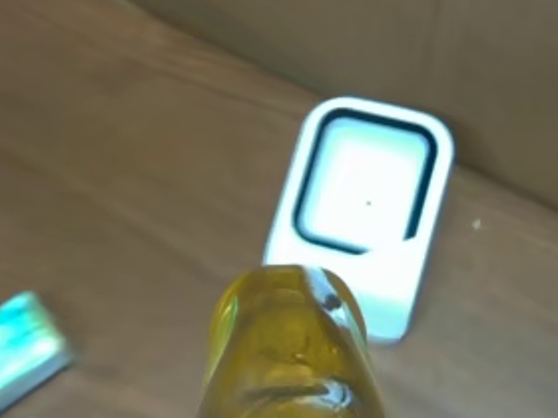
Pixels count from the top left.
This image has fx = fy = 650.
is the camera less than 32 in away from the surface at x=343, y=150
Yep.
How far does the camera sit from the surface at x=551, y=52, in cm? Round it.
34 cm.
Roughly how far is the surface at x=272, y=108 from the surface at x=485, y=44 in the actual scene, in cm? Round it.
18 cm.
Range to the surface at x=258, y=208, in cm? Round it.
46 cm.
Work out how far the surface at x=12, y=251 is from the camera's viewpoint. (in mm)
456 mm.
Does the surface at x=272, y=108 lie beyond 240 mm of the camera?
Yep.
